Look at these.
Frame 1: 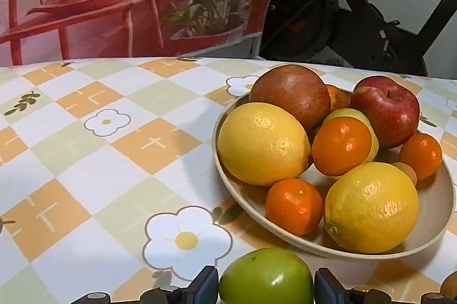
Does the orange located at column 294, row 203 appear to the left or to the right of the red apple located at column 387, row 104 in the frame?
Left.
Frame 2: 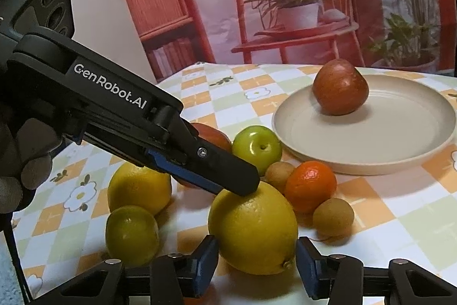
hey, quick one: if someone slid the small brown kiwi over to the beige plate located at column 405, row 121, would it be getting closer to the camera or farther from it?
Farther.
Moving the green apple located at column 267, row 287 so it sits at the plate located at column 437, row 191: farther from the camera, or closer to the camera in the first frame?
Farther.
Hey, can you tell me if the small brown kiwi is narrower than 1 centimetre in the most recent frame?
No.
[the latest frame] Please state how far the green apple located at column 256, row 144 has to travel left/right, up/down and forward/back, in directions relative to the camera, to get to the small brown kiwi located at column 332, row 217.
Right 5.1 centimetres; down 5.4 centimetres; back 6.0 centimetres.
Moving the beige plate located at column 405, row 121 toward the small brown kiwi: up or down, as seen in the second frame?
Down.
